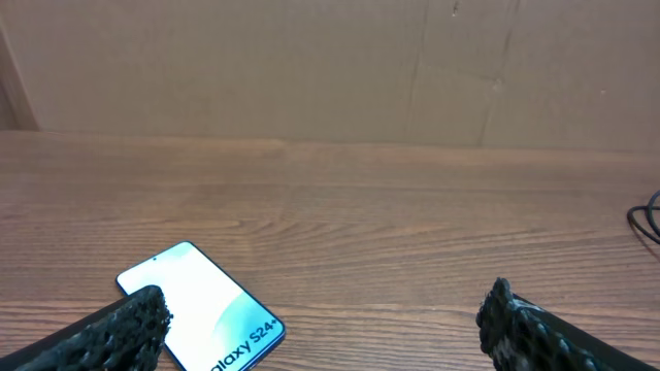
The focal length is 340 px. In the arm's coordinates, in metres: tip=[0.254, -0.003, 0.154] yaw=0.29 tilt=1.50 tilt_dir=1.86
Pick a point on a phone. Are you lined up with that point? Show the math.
Phone: pixel (228, 331)
Spot straight below the gripper: below the image
Offset right in the image ~ -0.070 m
Offset up in the image ~ 0.103 m
Image right, in the arm's axes = (cos(yaw), sin(yaw)) = (cos(0.29), sin(0.29)) = (0.958, 0.286)
Image up, in the arm's axes = (-sin(yaw), cos(yaw)) = (-0.286, 0.958)
Move = offset right * image right + offset up * image up = -0.070 * (0.958, 0.286) + 0.103 * (-0.286, 0.958) = (-0.097, 0.079) m
New position = tip + move = (0.254, -0.003) + (-0.097, 0.079) = (0.157, 0.076) m
Distance to move = sqrt((-0.097)**2 + 0.079**2) = 0.125 m
Lined up (within 0.02 m)? 0.125 >= 0.02, so no
